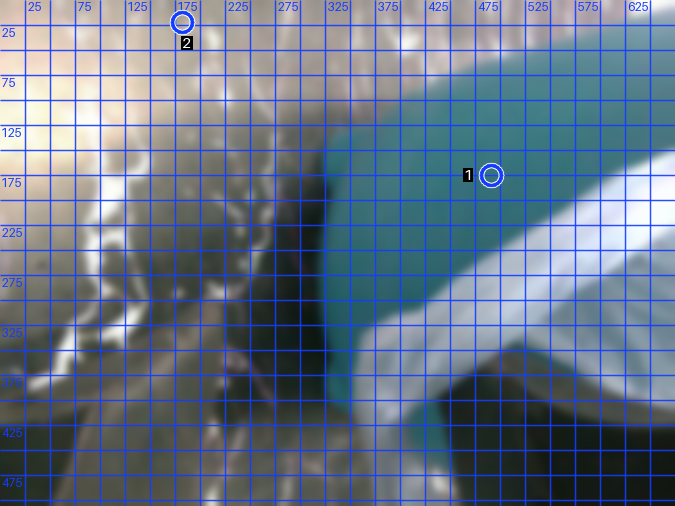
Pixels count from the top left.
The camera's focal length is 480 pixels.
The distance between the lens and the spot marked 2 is 18.0 centimeters.
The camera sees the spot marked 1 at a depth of 14.6 centimeters.
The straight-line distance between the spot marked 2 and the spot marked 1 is 12.8 centimeters.
